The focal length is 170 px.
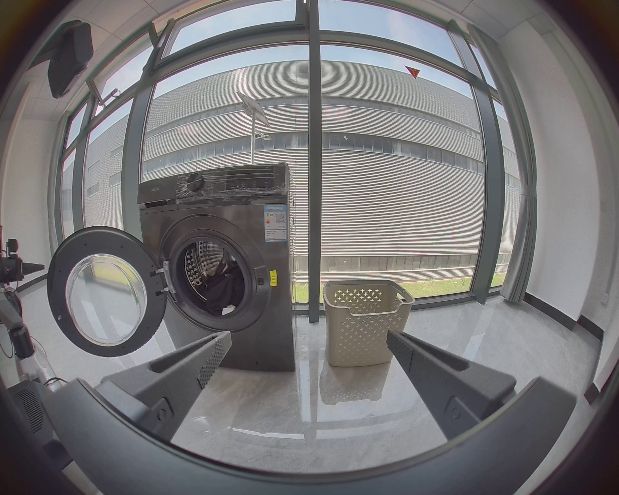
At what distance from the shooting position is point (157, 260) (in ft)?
1.655

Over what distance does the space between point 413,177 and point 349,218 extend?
525 millimetres

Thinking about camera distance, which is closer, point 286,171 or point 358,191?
point 286,171

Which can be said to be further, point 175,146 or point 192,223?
point 175,146

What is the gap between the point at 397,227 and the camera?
1007 mm

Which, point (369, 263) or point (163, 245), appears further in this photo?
point (369, 263)

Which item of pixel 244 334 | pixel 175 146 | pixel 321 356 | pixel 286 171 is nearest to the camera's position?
pixel 286 171

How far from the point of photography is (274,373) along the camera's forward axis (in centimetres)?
63.3

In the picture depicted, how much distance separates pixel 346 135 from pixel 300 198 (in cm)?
48.5

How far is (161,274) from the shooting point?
1.624ft

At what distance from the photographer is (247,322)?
1.872 ft

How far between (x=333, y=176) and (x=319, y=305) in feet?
2.721

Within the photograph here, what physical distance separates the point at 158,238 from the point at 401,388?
1.131 meters

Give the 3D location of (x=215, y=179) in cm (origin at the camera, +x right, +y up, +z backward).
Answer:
(-28.4, 20.6, -45.3)

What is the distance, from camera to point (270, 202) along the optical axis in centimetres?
47.7

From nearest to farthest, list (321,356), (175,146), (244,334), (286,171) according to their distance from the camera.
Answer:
(286,171), (244,334), (321,356), (175,146)

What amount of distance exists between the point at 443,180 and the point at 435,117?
1.562 feet

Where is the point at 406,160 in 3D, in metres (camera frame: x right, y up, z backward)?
(0.633, 0.562, -0.919)

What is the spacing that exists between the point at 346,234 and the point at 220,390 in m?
1.031

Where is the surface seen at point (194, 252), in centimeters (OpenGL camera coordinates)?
(-44.1, -2.0, -57.6)

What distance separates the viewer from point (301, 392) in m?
0.546

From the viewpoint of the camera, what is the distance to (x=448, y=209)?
0.982m

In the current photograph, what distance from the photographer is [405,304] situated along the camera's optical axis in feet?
1.920
